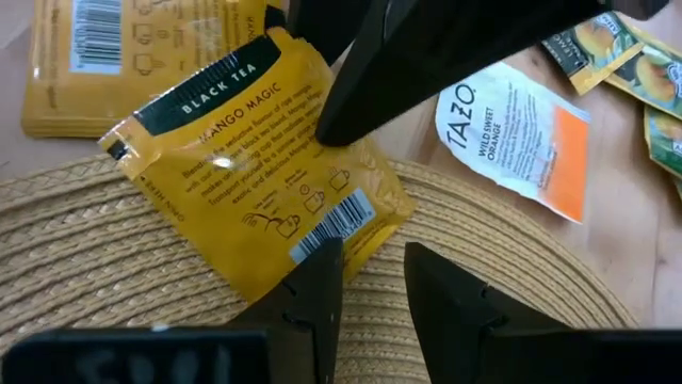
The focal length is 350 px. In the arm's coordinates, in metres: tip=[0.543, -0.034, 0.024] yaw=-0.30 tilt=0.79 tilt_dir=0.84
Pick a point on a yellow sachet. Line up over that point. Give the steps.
Yellow sachet: pixel (257, 192)
Going straight down, the gripper lands at: (375, 255)
Gap right in the image ≈ -0.040 m
Gap up in the image ≈ 0.012 m
Image right, in the arm's axes = (cos(yaw), sin(yaw)) = (cos(-0.30), sin(-0.30)) = (0.955, -0.296)
Image up, in the arm's axes = (-sin(yaw), cos(yaw)) = (0.296, 0.955)
Move = gap right × image right + gap up × image up = -0.040 × (0.955, -0.296) + 0.012 × (0.296, 0.955) = (-0.035, 0.023) m
Target = tip + move = (0.543, -0.034) + (-0.035, 0.023) = (0.508, -0.011) m
Length of the move = √((-0.035)² + 0.023²) = 0.042 m
Lined up before moving (within 0.02 m)? 0.042 ≥ 0.02, so no
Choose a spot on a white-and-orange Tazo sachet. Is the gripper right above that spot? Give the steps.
White-and-orange Tazo sachet: pixel (522, 132)
Going straight down, the gripper lands at: (375, 255)
Gap right in the image ≈ 0.063 m
Gap up in the image ≈ 0.052 m
Image right, in the arm's axes = (cos(yaw), sin(yaw)) = (cos(-0.30), sin(-0.30)) = (0.955, -0.296)
Image up, in the arm's axes = (-sin(yaw), cos(yaw)) = (0.296, 0.955)
Move = gap right × image right + gap up × image up = 0.063 × (0.955, -0.296) + 0.052 × (0.296, 0.955) = (0.076, 0.031) m
Target = tip + move = (0.543, -0.034) + (0.076, 0.031) = (0.619, -0.003) m
Length of the move = √(0.076² + 0.031²) = 0.082 m
Lined up (within 0.02 m)? 0.082 ≥ 0.02, so no
